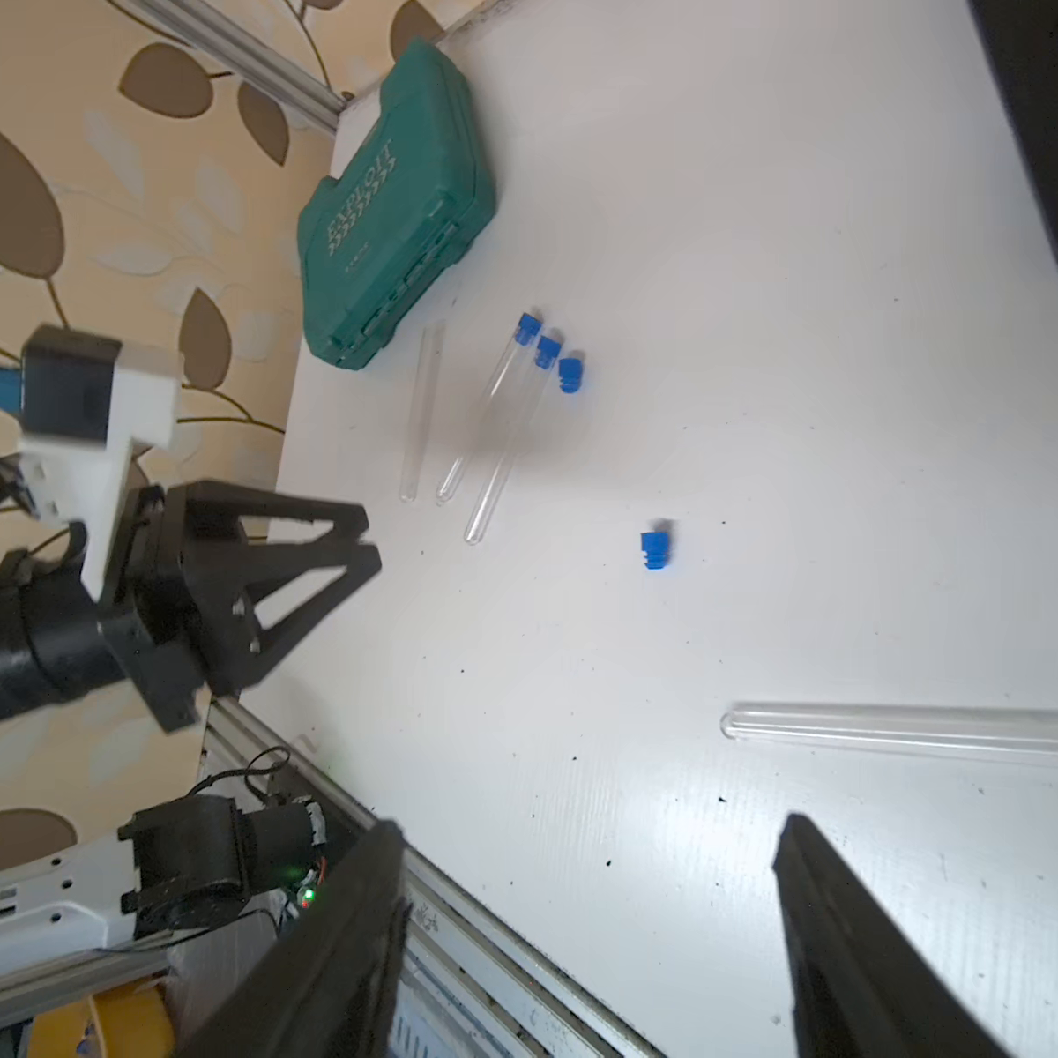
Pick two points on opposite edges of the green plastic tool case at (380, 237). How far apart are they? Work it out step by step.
Real size ~ 26.3 cm
Opposite edges: (310, 349), (470, 97)
Size in pixels = sqrt((470 - 310)**2 + (349 - 97)**2) = 299 px
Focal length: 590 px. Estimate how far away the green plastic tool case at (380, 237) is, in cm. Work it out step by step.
Distance = focal length * real size / size in pixels = 590 * 26.3 / 299 = 51.9 cm
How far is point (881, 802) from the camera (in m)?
0.265
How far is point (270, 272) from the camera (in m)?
0.762
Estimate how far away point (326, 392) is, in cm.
66.3
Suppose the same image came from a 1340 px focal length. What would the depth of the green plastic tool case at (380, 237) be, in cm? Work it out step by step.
Distance = focal length * real size / size in pixels = 1340 * 26.3 / 299 = 117.9 cm
